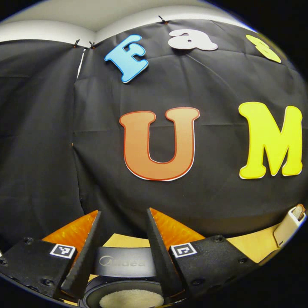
whether the point at (125, 88) is farther from the viewer than the point at (202, 106)
(yes/no)
Answer:
yes
Which is the closer of the two, the point at (235, 110) or the point at (109, 188)? Reply in plain English.
Answer:
The point at (235, 110), by the look of it.
what depth is the point at (222, 79) at
Reply in plain English.
Answer:
I'd say 378 millimeters.
How far away does the point at (137, 106) sit from the point where this was shot? Reply in plain English.
Answer:
Looks like 527 millimeters.
What distance separates the point at (202, 106) from the point at (222, 79)? Reply in plain English.
Answer:
154 millimeters
